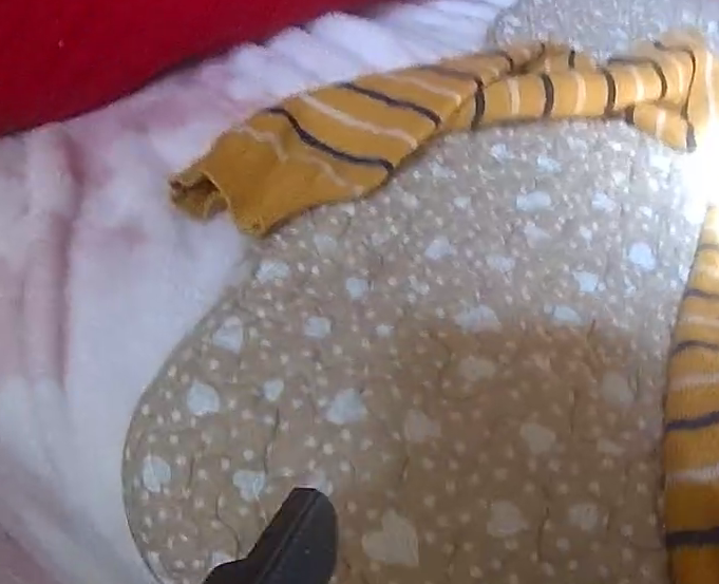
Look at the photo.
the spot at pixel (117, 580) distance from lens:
26.2 cm
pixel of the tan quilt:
(448, 417)
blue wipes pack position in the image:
No blue wipes pack visible
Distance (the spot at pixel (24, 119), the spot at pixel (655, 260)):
38.2 cm
